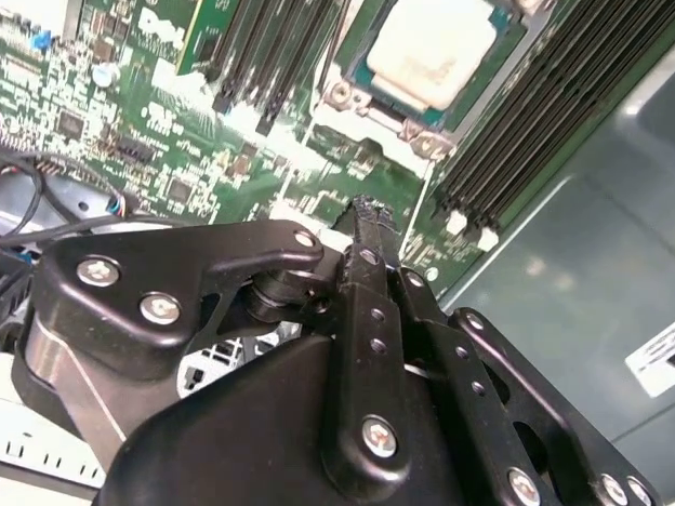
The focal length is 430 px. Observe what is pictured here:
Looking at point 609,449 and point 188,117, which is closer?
point 609,449

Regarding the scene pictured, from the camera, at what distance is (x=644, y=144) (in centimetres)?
17.8

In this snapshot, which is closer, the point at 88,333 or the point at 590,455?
the point at 88,333

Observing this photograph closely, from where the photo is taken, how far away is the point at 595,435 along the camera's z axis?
0.094 meters

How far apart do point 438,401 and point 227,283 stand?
5.0 centimetres

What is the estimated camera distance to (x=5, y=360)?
200 mm

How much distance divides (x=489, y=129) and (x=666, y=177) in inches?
2.87

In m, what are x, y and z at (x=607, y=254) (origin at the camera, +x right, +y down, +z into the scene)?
(0.108, 0.001, 0.171)

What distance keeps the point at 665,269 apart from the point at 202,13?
0.185 meters

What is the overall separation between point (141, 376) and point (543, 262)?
0.186 meters

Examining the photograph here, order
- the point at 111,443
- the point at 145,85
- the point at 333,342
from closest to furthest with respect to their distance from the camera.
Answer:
1. the point at 111,443
2. the point at 333,342
3. the point at 145,85

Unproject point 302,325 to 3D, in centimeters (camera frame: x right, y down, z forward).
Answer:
(-0.9, 1.9, 11.5)

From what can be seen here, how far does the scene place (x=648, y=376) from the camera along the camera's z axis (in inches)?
5.35

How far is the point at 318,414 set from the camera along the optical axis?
6.9 cm

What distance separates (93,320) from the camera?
6.3 cm

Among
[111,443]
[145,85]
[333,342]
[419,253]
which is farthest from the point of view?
[419,253]

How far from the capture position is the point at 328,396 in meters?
0.071

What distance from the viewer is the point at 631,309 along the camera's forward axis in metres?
0.152

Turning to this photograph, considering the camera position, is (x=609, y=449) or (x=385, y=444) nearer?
(x=385, y=444)

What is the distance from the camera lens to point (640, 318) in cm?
14.7

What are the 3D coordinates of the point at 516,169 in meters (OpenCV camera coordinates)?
(0.088, -0.041, 0.211)

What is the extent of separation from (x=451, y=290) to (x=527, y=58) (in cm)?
13.0

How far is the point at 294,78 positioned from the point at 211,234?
0.397 feet
